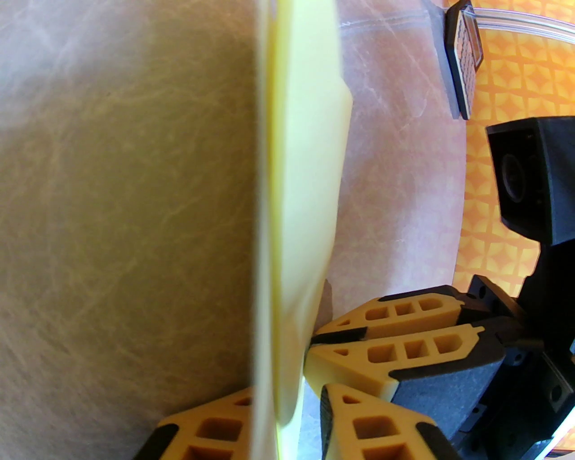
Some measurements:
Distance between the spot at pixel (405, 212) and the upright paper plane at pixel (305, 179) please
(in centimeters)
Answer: 11
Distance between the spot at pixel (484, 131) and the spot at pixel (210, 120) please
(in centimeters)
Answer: 59
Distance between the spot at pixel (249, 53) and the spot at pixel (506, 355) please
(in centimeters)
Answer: 13
